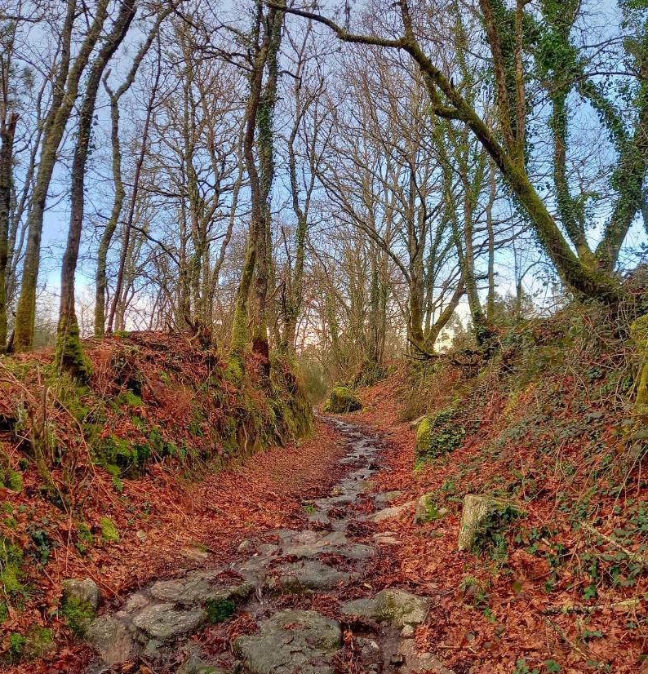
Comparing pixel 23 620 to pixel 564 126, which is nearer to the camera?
pixel 23 620

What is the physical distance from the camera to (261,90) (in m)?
12.6

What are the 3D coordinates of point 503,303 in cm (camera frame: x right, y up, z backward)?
(559, 106, -1507)

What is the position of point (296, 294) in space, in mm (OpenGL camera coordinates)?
(-1061, 1653, -18532)

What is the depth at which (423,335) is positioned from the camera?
18.0m

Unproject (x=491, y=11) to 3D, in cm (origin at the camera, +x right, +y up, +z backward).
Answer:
(321, 624, -917)

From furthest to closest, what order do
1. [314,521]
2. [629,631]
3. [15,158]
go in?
[15,158], [314,521], [629,631]

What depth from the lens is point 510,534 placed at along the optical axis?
4.47 metres

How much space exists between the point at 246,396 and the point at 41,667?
706 cm

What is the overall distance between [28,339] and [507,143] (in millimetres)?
8552

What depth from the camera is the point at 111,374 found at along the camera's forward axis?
691cm

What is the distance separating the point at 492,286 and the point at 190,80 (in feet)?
39.5

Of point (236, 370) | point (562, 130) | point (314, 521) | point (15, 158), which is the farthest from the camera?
point (15, 158)

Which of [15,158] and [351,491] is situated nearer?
[351,491]

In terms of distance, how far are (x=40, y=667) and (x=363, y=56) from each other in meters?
18.5

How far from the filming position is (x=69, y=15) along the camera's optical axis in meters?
9.06

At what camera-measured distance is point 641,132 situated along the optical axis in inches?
381

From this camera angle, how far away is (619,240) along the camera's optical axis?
1050 cm

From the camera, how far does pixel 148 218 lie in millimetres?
20516

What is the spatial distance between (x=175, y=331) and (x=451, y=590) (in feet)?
23.6

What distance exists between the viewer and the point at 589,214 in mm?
11431

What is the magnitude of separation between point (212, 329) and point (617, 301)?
752cm

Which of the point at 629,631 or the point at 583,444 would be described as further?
the point at 583,444
